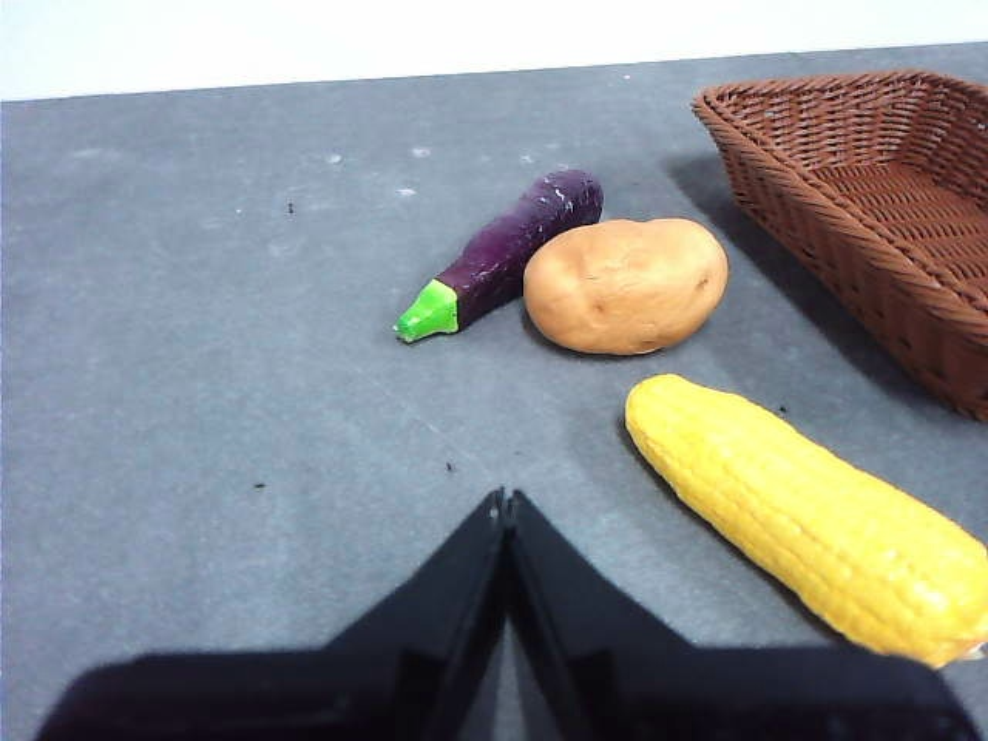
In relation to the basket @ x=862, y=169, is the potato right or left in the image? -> left
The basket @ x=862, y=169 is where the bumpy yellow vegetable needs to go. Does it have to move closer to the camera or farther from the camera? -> farther
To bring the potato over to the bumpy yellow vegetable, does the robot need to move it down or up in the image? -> down
